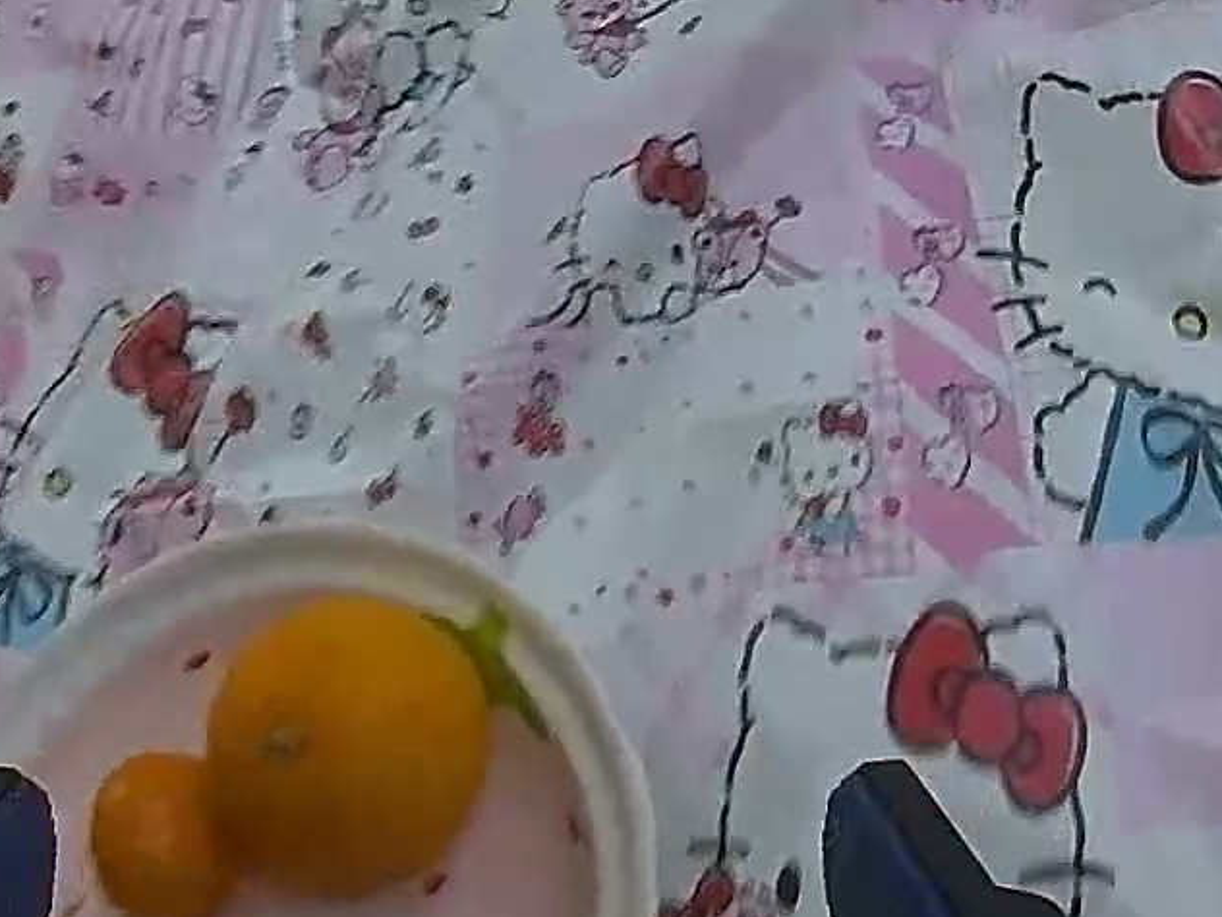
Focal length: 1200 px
### camera to the orange located at (350, 720) distance pls
Report lengths in inches. A rough figure will do. Number only.
9

### The orange located at (350, 720) less wide than 1 in?
no

### camera to the pink cartoon-print cloth distance pls
Report lengths in inches. A rough figure will do. Number only.
10

